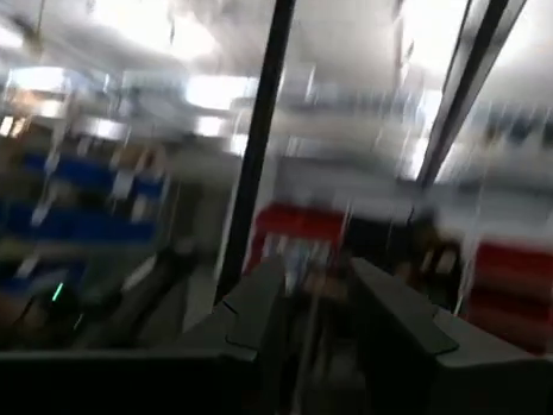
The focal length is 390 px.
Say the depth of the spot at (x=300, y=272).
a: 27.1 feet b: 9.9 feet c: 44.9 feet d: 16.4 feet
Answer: b
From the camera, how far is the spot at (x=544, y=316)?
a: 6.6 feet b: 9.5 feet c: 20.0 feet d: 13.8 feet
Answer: b
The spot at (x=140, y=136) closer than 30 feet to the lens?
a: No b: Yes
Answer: b
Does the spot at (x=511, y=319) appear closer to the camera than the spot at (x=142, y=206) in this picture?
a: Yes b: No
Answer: a
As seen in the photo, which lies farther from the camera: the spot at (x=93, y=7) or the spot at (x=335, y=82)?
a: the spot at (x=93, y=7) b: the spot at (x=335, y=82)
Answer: b
